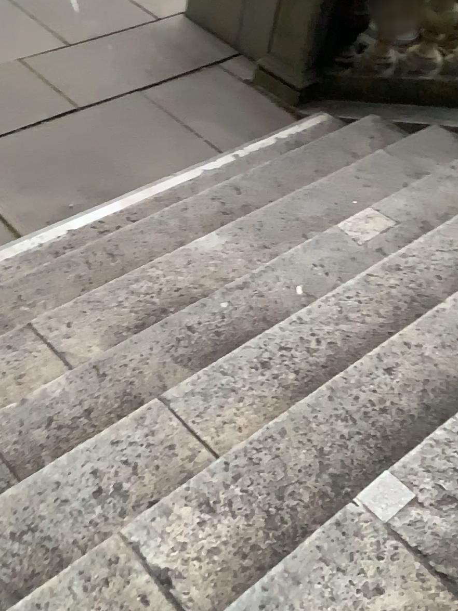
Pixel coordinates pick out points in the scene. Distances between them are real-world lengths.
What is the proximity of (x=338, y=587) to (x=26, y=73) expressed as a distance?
3828 millimetres

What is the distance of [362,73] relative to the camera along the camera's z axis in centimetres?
474

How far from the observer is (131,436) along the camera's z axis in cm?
223

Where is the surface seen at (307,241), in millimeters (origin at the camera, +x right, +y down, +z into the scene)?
(315, -260, 3332)

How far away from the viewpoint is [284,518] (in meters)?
1.96

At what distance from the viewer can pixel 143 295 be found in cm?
303

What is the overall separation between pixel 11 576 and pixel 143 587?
0.33 meters

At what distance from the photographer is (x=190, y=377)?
8.17 feet

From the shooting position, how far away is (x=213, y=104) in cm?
483

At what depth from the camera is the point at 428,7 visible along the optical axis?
169 inches

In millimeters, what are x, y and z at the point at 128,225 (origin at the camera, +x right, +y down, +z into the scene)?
(-447, -354, 3627)

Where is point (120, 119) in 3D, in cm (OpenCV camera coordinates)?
(-61, -104, 455)

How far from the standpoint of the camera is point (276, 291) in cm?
298

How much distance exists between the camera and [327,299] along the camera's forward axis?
2777 mm

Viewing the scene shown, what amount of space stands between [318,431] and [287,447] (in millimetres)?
103

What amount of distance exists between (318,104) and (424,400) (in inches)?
113
